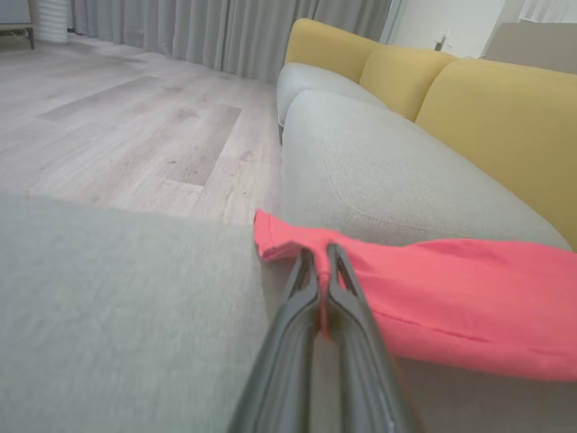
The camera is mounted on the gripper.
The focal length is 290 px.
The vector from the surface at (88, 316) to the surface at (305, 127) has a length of 83 cm.
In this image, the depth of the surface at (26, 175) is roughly 90 cm.
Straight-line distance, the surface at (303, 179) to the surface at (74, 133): 104 cm.
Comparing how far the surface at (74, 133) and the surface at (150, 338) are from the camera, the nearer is the surface at (150, 338).
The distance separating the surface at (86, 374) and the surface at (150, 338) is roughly 3 cm.
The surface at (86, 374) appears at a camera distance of 14 cm.
